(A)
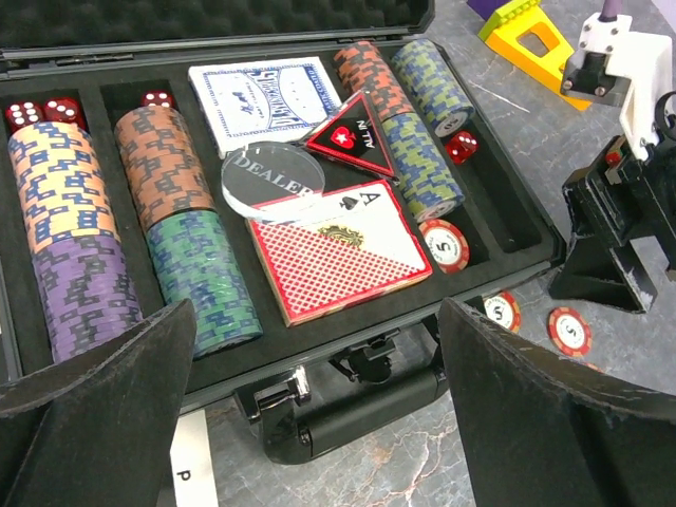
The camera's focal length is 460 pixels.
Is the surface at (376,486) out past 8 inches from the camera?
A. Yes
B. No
A
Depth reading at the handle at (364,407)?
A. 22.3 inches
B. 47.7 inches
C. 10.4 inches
C
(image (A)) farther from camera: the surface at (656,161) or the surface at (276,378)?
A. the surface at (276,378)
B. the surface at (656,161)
B
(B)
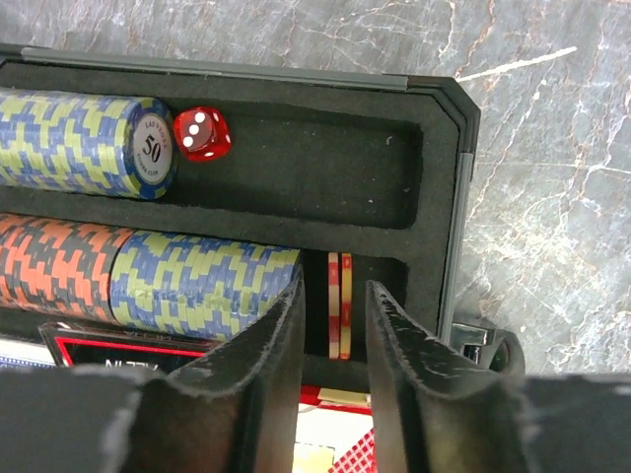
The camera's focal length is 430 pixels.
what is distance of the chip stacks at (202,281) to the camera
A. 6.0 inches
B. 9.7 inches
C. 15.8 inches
A
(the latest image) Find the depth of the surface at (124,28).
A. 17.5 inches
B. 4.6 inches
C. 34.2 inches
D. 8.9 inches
D
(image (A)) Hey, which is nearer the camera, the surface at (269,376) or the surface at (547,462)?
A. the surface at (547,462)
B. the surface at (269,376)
A
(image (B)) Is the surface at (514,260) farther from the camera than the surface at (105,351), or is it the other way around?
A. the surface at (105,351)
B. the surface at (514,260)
B
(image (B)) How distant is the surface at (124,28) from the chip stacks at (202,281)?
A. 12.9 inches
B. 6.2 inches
B
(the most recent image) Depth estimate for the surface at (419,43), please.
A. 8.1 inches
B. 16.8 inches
A
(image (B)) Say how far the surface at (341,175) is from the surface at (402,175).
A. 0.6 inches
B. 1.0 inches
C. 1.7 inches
B
